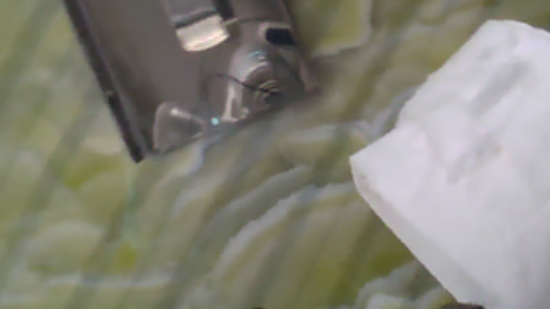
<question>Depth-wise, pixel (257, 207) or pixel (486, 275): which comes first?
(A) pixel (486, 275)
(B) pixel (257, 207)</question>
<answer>(A)</answer>
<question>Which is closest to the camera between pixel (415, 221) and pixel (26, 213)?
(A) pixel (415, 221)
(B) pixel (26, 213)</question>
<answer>(A)</answer>
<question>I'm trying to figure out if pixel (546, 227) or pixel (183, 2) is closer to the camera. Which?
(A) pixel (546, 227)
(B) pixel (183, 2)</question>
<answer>(A)</answer>
